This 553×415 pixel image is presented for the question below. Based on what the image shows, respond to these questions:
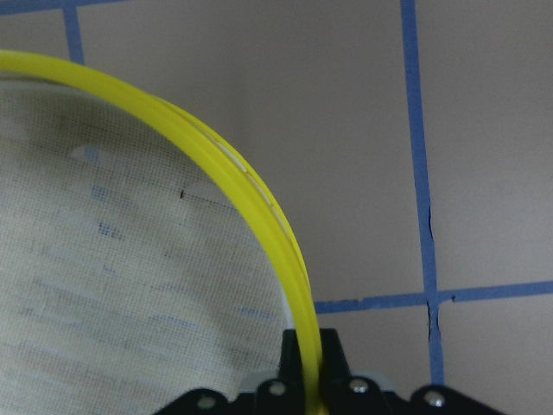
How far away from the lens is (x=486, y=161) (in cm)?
28.5

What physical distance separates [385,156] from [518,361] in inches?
7.32

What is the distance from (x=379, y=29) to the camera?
27.6 centimetres

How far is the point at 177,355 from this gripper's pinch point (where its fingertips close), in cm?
8.1

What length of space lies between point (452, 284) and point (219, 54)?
0.237m

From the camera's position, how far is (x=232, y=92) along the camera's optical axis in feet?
0.927

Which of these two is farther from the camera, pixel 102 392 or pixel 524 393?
pixel 524 393

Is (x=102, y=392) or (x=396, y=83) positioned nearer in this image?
(x=102, y=392)

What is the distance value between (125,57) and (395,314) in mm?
270

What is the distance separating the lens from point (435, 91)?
28.0 centimetres

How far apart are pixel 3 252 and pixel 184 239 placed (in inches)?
3.66

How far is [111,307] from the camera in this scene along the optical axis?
0.707 ft

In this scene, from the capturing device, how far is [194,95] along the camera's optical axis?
11.16 inches

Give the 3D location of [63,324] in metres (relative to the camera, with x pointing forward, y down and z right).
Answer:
(0.215, 0.065, -0.118)

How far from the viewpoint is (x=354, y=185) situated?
28.8 centimetres

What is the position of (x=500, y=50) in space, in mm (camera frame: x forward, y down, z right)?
(276, -107, 152)

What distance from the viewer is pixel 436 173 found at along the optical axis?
286 millimetres

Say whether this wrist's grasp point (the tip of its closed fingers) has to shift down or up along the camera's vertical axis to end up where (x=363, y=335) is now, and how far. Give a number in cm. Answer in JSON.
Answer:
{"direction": "down", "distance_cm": 3.8}

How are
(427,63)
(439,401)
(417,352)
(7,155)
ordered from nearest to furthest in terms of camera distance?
(439,401) < (7,155) < (427,63) < (417,352)

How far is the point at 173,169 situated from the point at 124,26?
0.147m

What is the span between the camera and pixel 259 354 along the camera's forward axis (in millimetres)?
196

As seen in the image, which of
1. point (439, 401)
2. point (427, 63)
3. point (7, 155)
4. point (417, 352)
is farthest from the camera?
point (417, 352)

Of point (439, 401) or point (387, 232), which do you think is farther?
point (387, 232)

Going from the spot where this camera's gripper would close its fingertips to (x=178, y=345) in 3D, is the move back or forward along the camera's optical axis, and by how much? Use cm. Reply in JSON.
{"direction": "forward", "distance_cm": 4.7}

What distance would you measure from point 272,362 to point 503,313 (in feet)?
0.654

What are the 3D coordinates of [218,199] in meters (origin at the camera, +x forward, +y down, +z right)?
(0.198, -0.003, -0.031)

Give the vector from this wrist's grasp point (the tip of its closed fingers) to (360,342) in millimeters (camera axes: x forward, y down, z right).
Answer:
(141, 44, 49)
